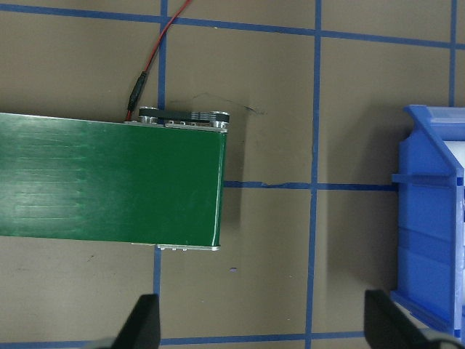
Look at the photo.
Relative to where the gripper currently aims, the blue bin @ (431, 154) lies 25.7 centimeters to the right and 5.8 centimeters up.
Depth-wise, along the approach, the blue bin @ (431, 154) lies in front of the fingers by 30.3 centimeters.
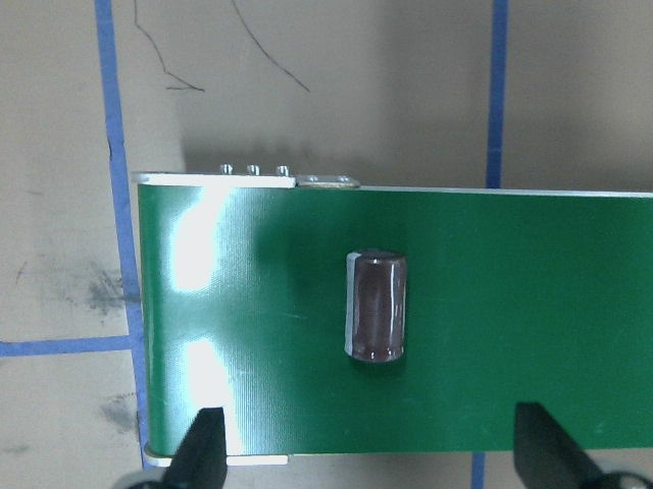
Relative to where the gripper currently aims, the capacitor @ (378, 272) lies 1.2 centimeters to the right and 3.6 centimeters up.
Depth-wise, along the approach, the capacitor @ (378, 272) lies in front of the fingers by 8.1 centimeters.
